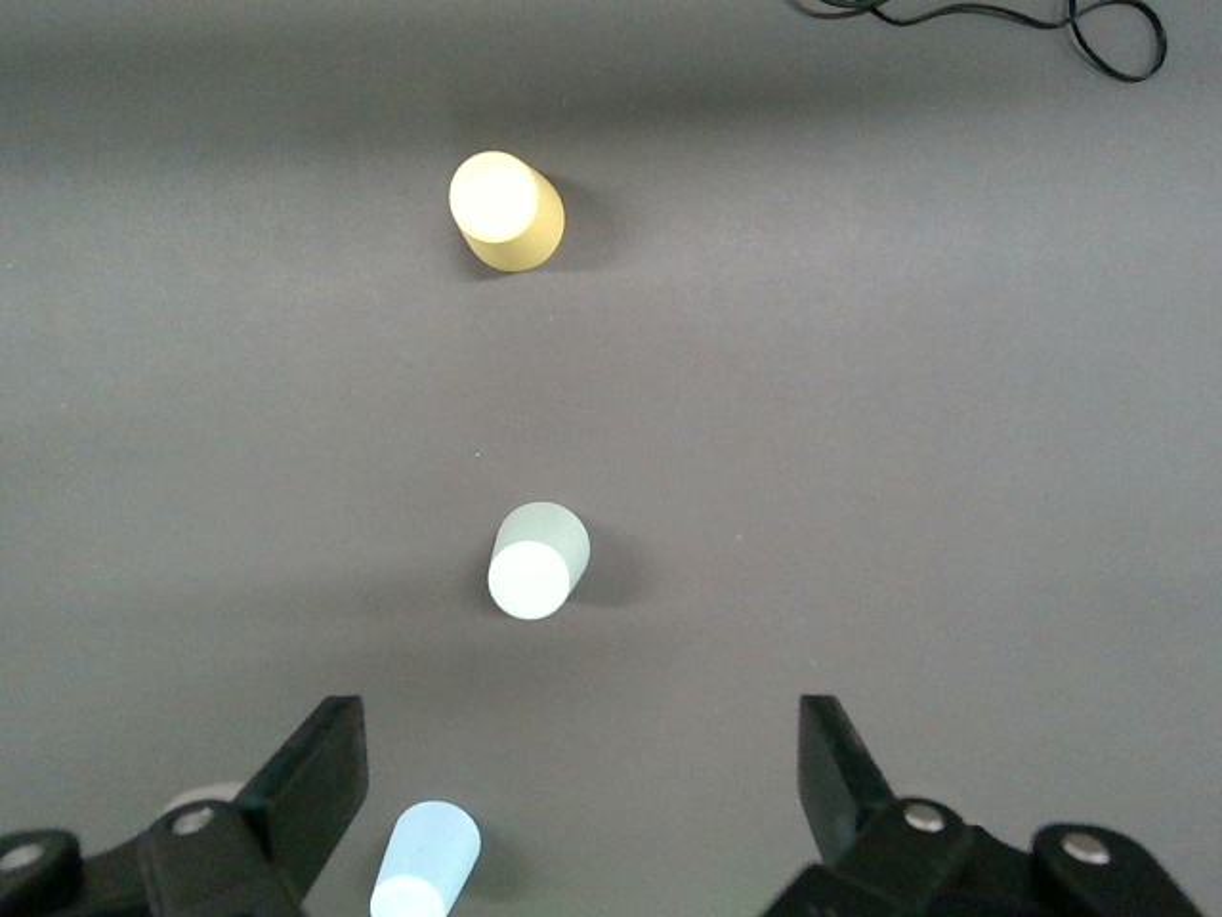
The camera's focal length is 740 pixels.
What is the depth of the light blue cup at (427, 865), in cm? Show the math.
True size ≈ 6.7 cm
Edges: (386, 851), (466, 879)
Apparent size = √((466 − 386)² + (879 − 851)²) = 85 px
Distance from the camera = focal length × true size ÷ apparent size = 740 × 6.7 ÷ 85 = 58.3 cm
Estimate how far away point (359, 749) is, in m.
0.15
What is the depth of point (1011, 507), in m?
0.58
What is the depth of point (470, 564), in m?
0.60
